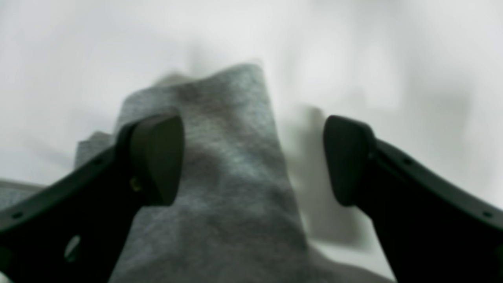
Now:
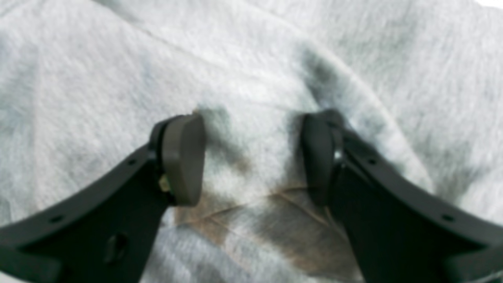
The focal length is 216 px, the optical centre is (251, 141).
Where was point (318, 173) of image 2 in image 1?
on the gripper
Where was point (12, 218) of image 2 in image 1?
out of view
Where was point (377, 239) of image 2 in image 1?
on the gripper
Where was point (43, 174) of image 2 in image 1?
out of view
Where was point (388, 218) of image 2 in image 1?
on the gripper
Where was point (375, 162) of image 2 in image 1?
on the gripper
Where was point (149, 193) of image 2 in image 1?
on the gripper
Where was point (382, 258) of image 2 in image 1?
on the gripper
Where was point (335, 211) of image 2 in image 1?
on the gripper
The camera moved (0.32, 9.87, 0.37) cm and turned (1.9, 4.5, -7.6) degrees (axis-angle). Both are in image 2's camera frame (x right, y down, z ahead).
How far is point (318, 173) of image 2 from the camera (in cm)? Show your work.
Match in image 1: it moves with the camera, so can't triangulate
Depth by eye ≈ 8.8 cm
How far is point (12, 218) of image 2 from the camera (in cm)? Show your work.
Match in image 1: out of view, so can't triangulate
Depth by eye ≈ 11.6 cm
